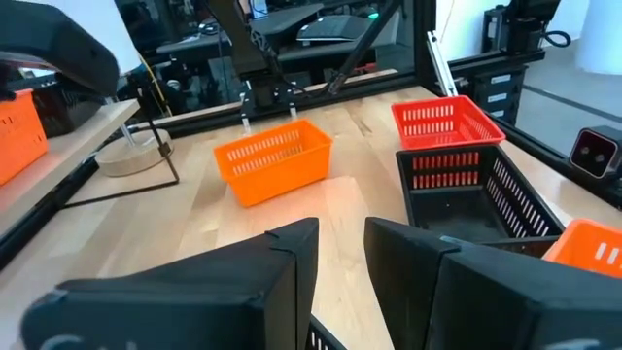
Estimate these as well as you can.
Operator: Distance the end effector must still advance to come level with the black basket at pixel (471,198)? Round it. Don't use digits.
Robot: Nine inches.
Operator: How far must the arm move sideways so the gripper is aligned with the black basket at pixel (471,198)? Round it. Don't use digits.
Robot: Right: seven inches.
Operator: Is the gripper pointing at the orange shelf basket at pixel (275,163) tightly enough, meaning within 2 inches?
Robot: No.
